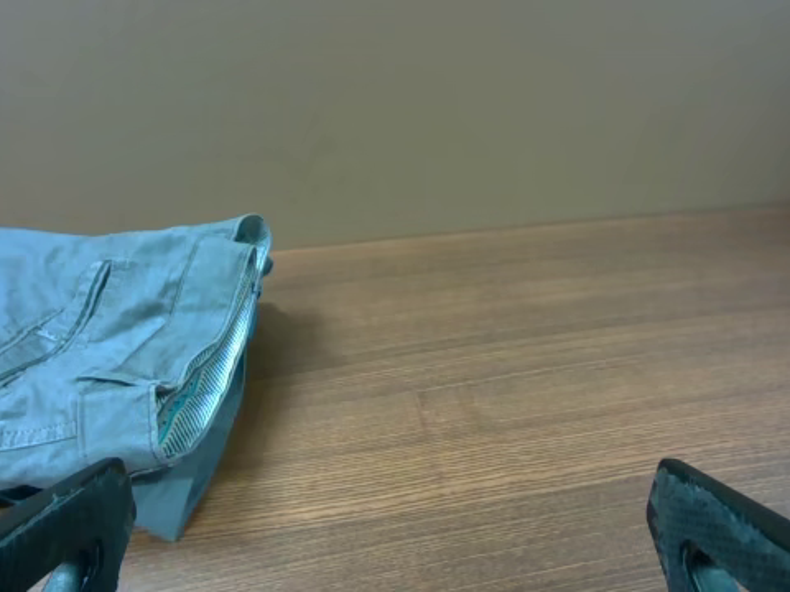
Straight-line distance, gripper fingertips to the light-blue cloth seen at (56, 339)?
It measures 0.326 metres.
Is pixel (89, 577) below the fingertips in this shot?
Yes.
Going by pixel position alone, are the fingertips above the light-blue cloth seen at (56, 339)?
No.
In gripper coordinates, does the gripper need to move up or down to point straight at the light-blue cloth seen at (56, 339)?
It's down in the gripper's frame.
